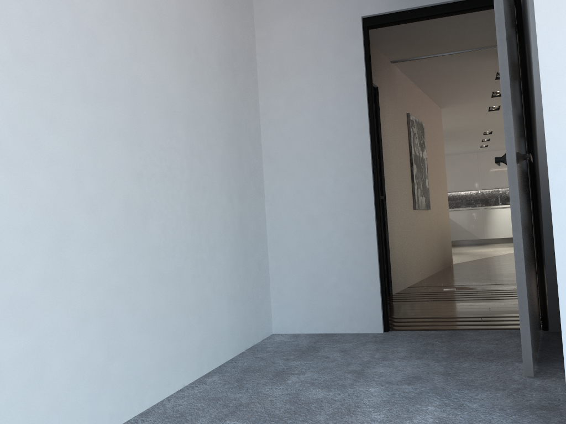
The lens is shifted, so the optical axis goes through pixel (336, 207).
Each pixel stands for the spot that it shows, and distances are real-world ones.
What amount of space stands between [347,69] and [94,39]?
173 cm

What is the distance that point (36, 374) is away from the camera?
59.8 inches

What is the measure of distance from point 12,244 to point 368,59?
240 centimetres

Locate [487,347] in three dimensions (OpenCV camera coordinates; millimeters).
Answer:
(818, 760, 2630)

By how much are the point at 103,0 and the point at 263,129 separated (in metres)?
1.54

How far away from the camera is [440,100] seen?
7291 mm

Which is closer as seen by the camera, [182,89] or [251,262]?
[182,89]

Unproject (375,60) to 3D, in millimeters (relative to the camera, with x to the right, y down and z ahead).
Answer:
(389, -1474, 4880)

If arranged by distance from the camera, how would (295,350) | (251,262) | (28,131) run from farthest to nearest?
(251,262) → (295,350) → (28,131)

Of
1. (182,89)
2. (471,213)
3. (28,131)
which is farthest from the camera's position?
(471,213)

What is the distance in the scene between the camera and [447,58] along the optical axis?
17.8 ft

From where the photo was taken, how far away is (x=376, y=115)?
4.89 meters

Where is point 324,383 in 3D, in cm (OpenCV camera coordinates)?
(-6, 80, 219)

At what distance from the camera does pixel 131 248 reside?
6.54 ft

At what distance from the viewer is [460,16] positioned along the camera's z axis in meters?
4.31

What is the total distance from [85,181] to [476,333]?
2.31 metres

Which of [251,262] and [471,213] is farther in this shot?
[471,213]

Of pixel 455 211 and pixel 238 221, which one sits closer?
pixel 238 221

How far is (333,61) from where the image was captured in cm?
328

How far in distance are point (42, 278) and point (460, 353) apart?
1.95 metres

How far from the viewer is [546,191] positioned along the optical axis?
238 centimetres

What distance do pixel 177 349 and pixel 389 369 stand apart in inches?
39.5

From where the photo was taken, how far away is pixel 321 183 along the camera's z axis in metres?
3.28
